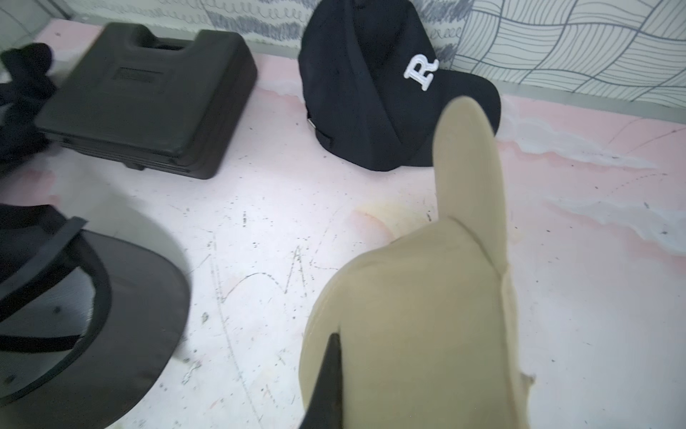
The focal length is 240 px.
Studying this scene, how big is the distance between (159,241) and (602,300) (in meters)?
0.490

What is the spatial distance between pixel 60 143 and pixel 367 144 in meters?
0.410

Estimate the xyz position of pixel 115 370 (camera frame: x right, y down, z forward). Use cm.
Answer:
(-20.4, 13.6, 21.8)

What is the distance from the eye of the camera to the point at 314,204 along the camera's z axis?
0.297m

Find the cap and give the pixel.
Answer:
(427, 315)

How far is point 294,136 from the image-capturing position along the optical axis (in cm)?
33.5

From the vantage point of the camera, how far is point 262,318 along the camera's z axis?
0.849 ft

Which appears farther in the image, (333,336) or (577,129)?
(577,129)

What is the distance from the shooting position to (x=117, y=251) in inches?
10.30

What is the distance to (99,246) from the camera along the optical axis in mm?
258

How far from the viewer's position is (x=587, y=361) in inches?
8.62

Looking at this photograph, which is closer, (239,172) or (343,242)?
(343,242)

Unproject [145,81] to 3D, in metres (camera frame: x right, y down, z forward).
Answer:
(-0.250, -0.153, 0.307)

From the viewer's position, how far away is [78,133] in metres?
0.292

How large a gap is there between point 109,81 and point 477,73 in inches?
20.05

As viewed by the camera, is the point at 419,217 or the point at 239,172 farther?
the point at 239,172

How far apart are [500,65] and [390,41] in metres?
0.179

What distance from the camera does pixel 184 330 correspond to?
0.262m
